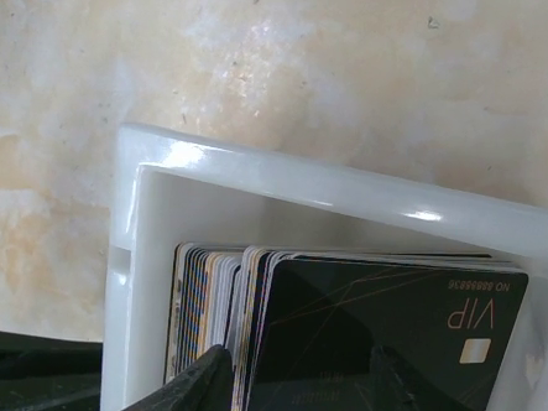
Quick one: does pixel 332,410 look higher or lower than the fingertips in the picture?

Lower

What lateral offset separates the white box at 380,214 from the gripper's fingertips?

Right by 1.8 centimetres

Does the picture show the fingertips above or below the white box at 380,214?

Below

